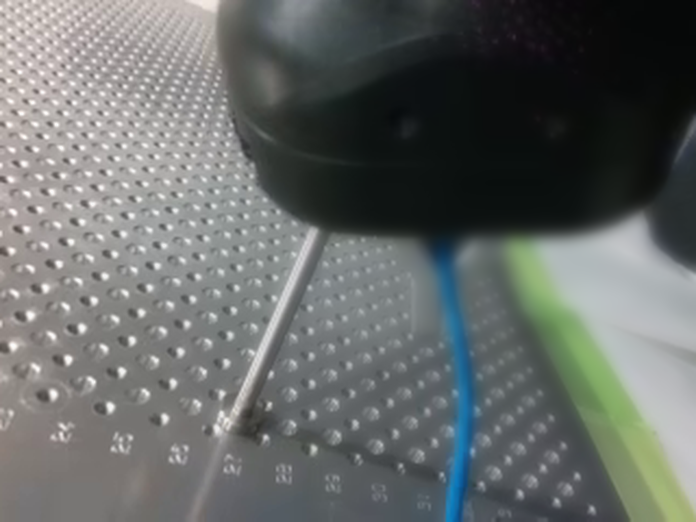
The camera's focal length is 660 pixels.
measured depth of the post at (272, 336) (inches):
9.8
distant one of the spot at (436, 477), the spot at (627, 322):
spot at (627, 322)
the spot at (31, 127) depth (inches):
16.1
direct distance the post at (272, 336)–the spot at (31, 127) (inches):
9.9
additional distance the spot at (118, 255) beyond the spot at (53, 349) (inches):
2.6
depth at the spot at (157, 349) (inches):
11.3
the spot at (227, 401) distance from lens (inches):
10.9
